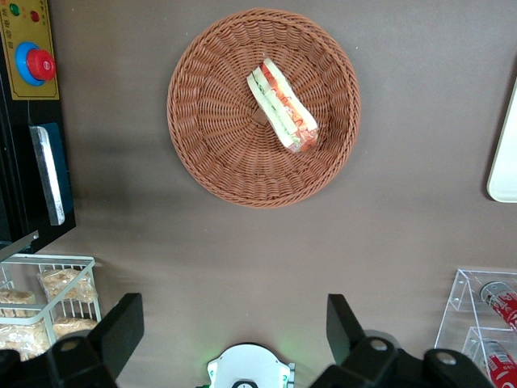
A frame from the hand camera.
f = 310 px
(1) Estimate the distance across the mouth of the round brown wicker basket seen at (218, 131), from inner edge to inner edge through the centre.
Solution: roughly 27.3 cm
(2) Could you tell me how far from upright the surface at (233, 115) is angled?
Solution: roughly 85°
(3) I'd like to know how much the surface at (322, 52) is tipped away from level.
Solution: roughly 64°
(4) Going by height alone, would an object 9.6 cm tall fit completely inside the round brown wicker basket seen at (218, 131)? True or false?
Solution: false
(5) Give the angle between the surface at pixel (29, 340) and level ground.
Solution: roughly 7°
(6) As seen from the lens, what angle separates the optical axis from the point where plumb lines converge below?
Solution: roughly 19°
